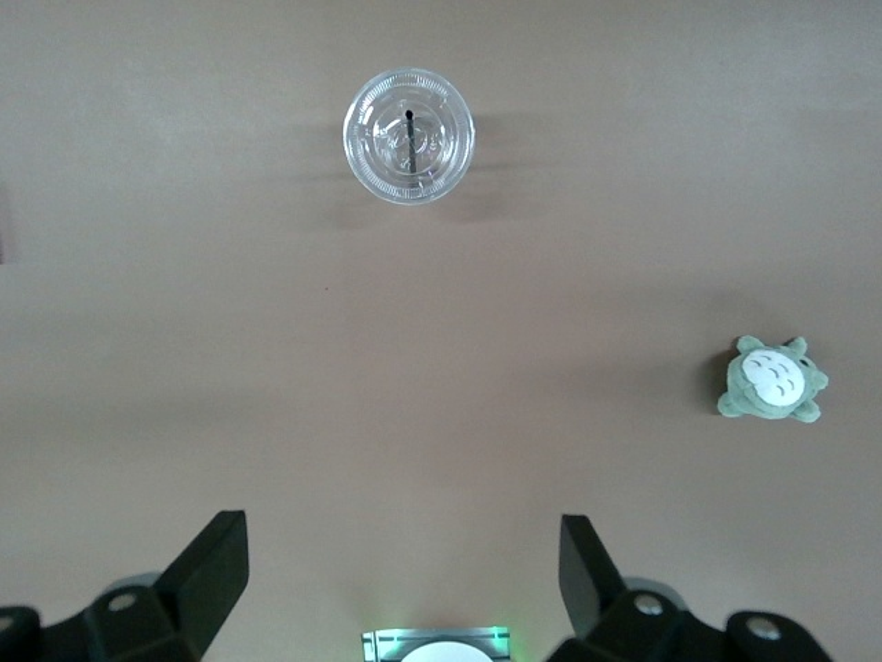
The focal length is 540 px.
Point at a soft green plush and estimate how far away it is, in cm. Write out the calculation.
Pixel: (773, 382)
Opposite edges: (728, 375), (827, 381)
Apparent span = sqrt((827 - 728)^2 + (381 - 375)^2) = 99 px
Physical span ≈ 10.6 cm
Distance = focal length * physical span / apparent span = 540 * 10.6 / 99 = 57.8 cm
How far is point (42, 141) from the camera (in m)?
0.536
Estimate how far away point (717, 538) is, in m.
0.661
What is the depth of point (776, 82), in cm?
52.2
